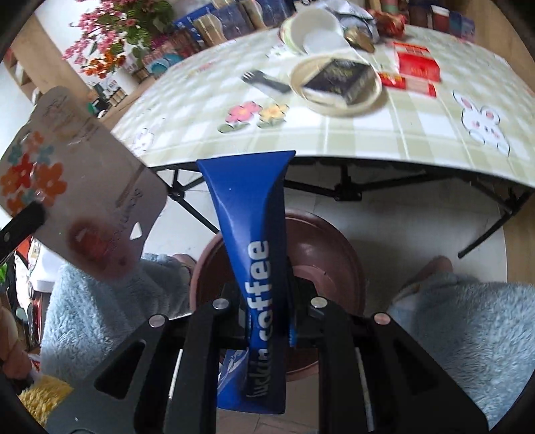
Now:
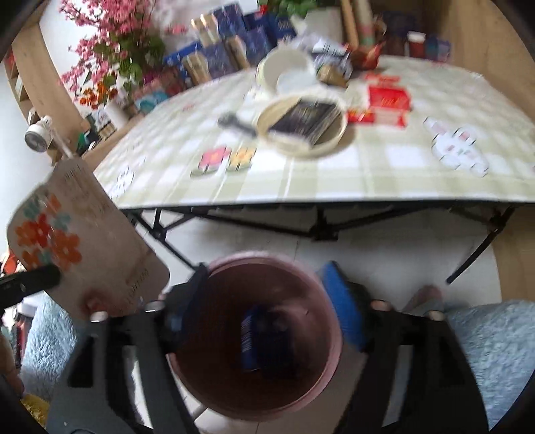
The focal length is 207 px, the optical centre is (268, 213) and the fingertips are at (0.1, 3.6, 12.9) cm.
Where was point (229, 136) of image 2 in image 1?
[257, 92]
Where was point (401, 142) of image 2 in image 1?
[432, 110]
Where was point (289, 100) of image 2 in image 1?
[321, 59]
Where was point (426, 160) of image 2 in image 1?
[456, 131]
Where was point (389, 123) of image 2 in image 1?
[419, 91]
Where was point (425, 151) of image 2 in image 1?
[455, 123]
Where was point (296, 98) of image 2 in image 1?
[328, 57]
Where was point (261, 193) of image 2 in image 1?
[299, 147]
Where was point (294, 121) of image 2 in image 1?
[330, 78]
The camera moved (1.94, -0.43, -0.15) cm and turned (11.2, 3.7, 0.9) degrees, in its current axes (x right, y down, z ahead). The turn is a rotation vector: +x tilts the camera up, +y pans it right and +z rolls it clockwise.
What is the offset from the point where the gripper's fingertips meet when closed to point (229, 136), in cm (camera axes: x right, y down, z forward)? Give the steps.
In image 1: (257, 92)
Lens distortion: significant, but it mostly cancels in the depth
With the camera's turn undone = (257, 92) rotated by (-11.2, -3.7, -0.9) degrees = (244, 141)
Parallax in x = 244 − 229 = 15 px
Pixels from centre = 244 − 268 = -24 px
Depth = (focal length × move right − pixels from centre × move ahead) ÷ parallax = (207 × 1.94 − (-24) × (-0.15)) ÷ 15 = (401.58 − 3.6) ÷ 15 = 397.98 ÷ 15 = 26.5 cm
Right of the camera ≈ -5.3 cm
Down from the camera ≈ -10.6 cm
Offset = (right, down, depth) − fingertips = (-5.3, -10.6, 26.5) − (0.1, 3.6, 12.9) = (-5.4, -14.2, 13.6) cm
Between the fingers? no
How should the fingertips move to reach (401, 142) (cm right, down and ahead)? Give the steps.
In image 1: (432, 110)
Lens distortion: too large to triangulate
Depth ≈ 16.5 cm
Right of the camera ≈ 13.3 cm
Down from the camera ≈ -7.2 cm
Offset = (right, down, depth) − fingertips = (13.3, -7.2, 16.5) − (0.1, 3.6, 12.9) = (13.2, -10.8, 3.6) cm
Between the fingers? no
